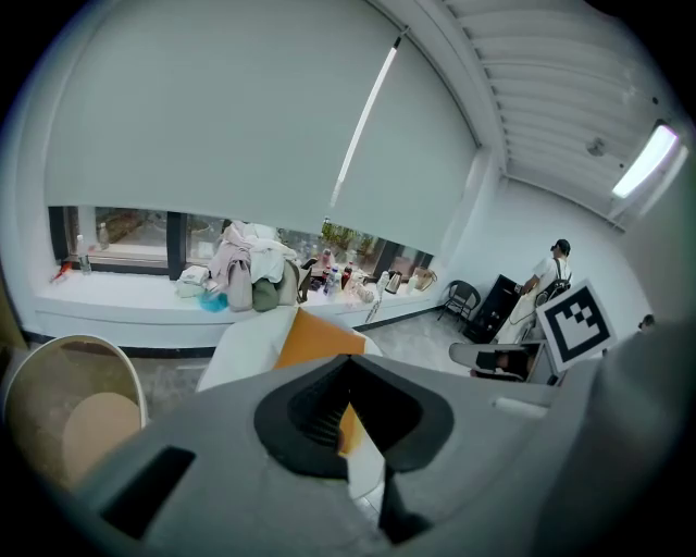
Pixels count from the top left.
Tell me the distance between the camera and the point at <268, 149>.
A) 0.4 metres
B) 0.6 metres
B
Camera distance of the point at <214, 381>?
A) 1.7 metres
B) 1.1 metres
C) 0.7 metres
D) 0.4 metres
D
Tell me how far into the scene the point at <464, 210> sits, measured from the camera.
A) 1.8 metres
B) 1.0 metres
A
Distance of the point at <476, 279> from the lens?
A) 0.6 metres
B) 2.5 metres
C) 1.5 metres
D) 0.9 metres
B
